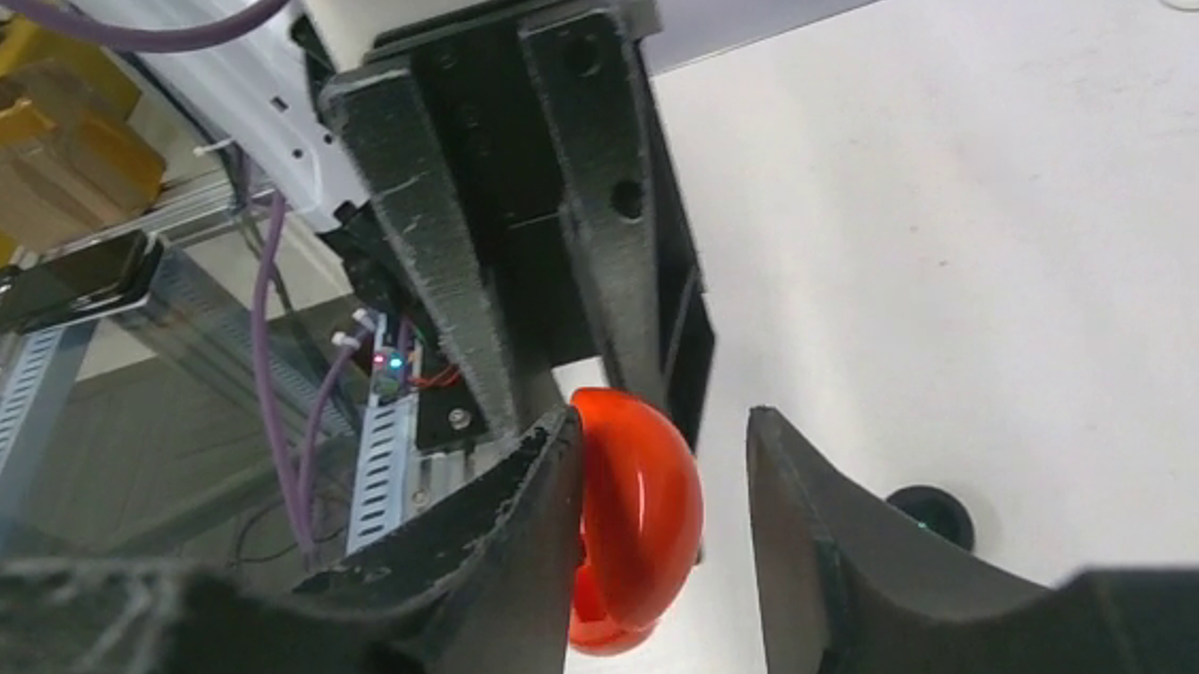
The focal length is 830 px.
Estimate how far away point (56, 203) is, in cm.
78.2
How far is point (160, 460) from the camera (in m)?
0.68
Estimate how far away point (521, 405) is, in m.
0.19
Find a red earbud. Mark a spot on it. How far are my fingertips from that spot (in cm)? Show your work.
Where the fingertips would meet: at (667, 423), depth ≈ 14.9 cm
Red earbud: at (640, 504), depth ≈ 14.6 cm
Forward = object depth − fingertip depth = 14.6 − 14.9 = -0.3 cm
Right of the fingertips ≈ -0.5 cm
Down from the fingertips ≈ 1.4 cm
Straight-line distance = √(forward² + right² + down²) = √((-0.3)² + (-0.5)² + 1.4²) = 1.5 cm
